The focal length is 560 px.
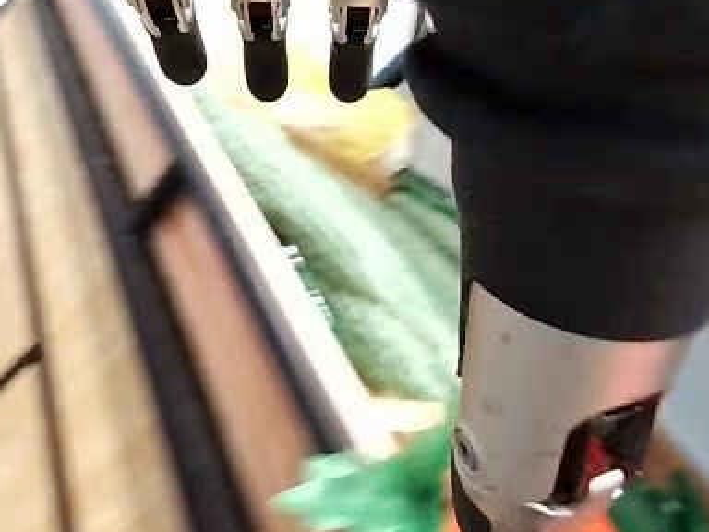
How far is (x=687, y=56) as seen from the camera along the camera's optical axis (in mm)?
51

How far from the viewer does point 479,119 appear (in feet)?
0.216

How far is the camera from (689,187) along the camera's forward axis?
6.0 cm

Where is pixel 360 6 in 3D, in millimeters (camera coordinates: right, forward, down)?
(2, 151, -72)

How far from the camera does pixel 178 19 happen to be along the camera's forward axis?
0.147m

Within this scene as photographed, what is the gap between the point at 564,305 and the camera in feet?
0.253

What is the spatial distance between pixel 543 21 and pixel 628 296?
0.124 ft

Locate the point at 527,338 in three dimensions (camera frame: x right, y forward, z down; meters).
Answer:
(0.025, 0.084, 0.010)

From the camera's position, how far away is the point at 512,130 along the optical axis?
6.4cm

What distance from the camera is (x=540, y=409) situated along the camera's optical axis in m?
0.094

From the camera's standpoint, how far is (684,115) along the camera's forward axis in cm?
5.8

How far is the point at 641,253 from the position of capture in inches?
2.71

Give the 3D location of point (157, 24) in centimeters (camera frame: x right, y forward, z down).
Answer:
(-5.4, 14.7, -6.6)
